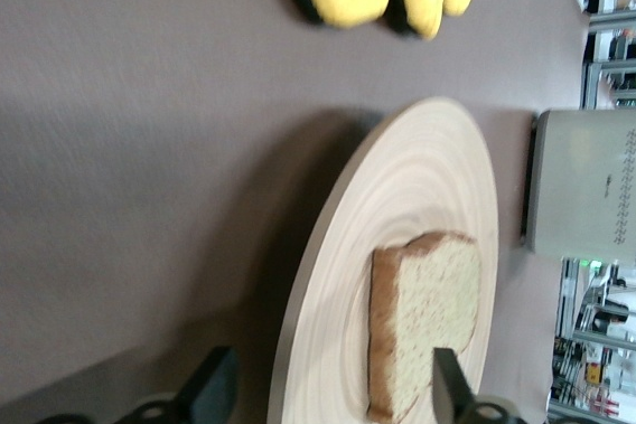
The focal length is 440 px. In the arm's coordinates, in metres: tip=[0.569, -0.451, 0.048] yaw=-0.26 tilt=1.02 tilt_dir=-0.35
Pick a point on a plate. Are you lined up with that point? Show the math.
Plate: pixel (418, 178)
Going straight down, the gripper lands at: (296, 369)
Gap right in the image ~ 0.127 m
Gap up in the image ~ 0.067 m
Image right, in the arm's axes = (cos(yaw), sin(yaw)) = (cos(-0.26), sin(-0.26)) = (0.966, -0.257)
Image up, in the arm's axes = (-sin(yaw), cos(yaw)) = (0.257, 0.966)
Move = gap right * image right + gap up * image up = 0.127 * (0.966, -0.257) + 0.067 * (0.257, 0.966) = (0.140, 0.032) m
Target = tip + move = (0.569, -0.451) + (0.140, 0.032) = (0.709, -0.419) m
Distance to move = sqrt(0.140**2 + 0.032**2) = 0.144 m
Lined up (within 0.02 m)? 0.144 >= 0.02, so no
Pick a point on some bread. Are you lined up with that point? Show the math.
Bread: pixel (426, 280)
Going straight down, the gripper lands at: (296, 369)
Gap right in the image ~ 0.123 m
Gap up in the image ~ 0.003 m
Image right, in the arm's axes = (cos(yaw), sin(yaw)) = (cos(-0.26), sin(-0.26)) = (0.966, -0.257)
Image up, in the arm's axes = (-sin(yaw), cos(yaw)) = (0.257, 0.966)
Move = gap right * image right + gap up * image up = 0.123 * (0.966, -0.257) + 0.003 * (0.257, 0.966) = (0.120, -0.029) m
Target = tip + move = (0.569, -0.451) + (0.120, -0.029) = (0.689, -0.480) m
Distance to move = sqrt(0.120**2 + (-0.029)**2) = 0.123 m
Lined up (within 0.02 m)? 0.123 >= 0.02, so no
